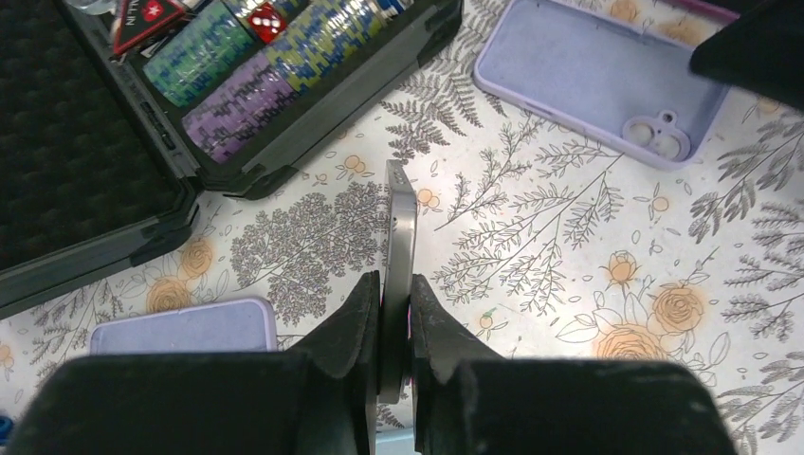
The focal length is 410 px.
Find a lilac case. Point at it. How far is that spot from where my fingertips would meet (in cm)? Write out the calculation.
Where the fingertips would meet: at (398, 283), depth ≈ 14.9 cm
Lilac case: at (581, 68), depth ≈ 27.2 cm
Ahead = object depth - fingertip depth = 27.2 - 14.9 = 12.3 cm
Right of the fingertips ≈ 12.2 cm
Down from the fingertips ≈ -12.8 cm
Total distance = sqrt(ahead^2 + right^2 + down^2) = sqrt(12.3^2 + 12.2^2 + (-12.8)^2) = 21.5 cm
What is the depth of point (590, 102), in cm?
26.8
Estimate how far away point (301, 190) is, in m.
0.30
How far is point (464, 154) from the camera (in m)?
0.28
